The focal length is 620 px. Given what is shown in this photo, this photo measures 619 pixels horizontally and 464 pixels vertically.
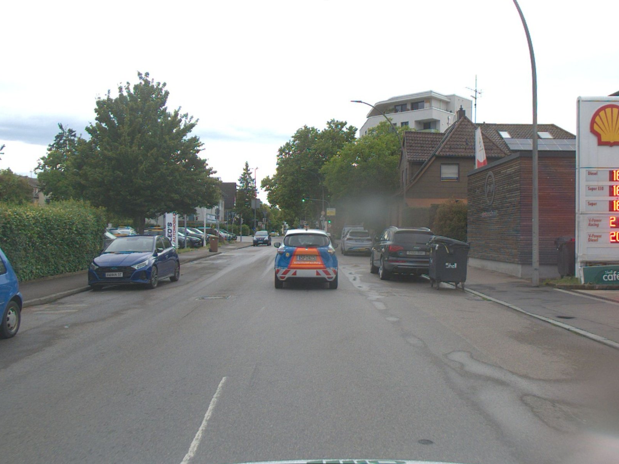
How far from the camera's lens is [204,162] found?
106ft

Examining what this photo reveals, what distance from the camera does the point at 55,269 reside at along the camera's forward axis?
19782 mm

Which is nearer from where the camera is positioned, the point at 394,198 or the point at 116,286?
the point at 116,286

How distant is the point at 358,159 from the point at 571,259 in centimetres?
3350

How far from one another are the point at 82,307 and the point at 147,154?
19.4m

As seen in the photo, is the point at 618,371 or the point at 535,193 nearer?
the point at 618,371

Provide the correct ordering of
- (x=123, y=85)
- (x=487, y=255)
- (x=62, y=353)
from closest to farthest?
(x=62, y=353) < (x=487, y=255) < (x=123, y=85)

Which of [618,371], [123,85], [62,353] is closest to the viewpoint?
[618,371]

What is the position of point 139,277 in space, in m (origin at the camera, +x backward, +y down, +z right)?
(-17.04, 1.17, -4.60)

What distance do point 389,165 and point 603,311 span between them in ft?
134

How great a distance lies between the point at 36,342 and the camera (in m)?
9.23

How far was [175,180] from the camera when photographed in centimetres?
3014

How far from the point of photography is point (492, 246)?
23337 mm

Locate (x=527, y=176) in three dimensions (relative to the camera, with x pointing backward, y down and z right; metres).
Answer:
(-20.07, -1.71, 7.07)

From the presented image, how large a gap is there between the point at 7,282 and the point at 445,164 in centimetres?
3606

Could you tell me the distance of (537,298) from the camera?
15087 millimetres

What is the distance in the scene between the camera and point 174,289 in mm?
17327

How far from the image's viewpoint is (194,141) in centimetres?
3144

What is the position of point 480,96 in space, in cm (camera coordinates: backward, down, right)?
(-4466, -933, 1233)

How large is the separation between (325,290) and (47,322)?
7114 mm

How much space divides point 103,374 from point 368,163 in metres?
47.2

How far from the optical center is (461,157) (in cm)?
4216

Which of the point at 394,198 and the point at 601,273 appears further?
the point at 394,198
